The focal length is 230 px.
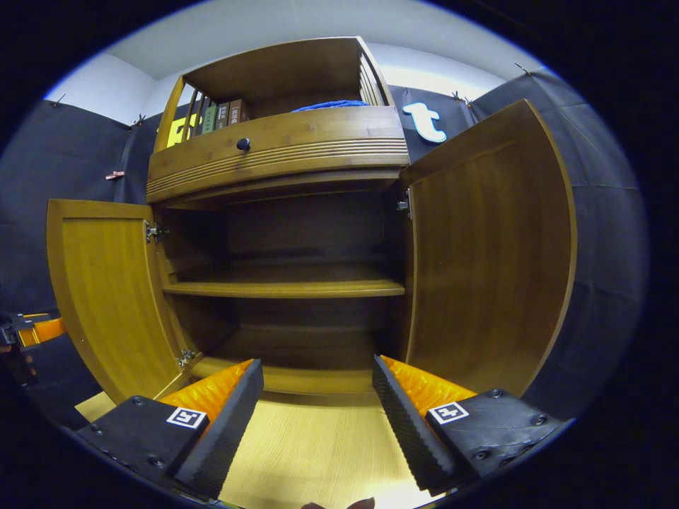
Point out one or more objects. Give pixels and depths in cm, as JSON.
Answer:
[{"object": "cabinet", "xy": [283, 148], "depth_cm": 13.7}]

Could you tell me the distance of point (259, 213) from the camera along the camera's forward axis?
28.4 centimetres

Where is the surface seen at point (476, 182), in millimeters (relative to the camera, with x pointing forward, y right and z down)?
(70, 52, -30)

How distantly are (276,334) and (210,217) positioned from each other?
20.2cm

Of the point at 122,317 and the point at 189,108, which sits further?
the point at 189,108

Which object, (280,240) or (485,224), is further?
(280,240)

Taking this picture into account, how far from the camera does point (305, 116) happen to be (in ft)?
0.45

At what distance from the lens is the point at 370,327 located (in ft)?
1.01

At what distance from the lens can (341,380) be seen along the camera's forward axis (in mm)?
191

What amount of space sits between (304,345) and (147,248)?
0.722 feet

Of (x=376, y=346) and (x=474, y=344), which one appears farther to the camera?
(x=376, y=346)

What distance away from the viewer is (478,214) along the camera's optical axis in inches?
2.88

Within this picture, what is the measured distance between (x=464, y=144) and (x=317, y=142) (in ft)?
0.33

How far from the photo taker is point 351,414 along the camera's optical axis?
0.567 feet

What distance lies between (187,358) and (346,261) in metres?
0.23

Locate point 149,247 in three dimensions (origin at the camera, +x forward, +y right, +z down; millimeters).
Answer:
(146, -164, -9)

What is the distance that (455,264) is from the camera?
93 millimetres

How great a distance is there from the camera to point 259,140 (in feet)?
0.45
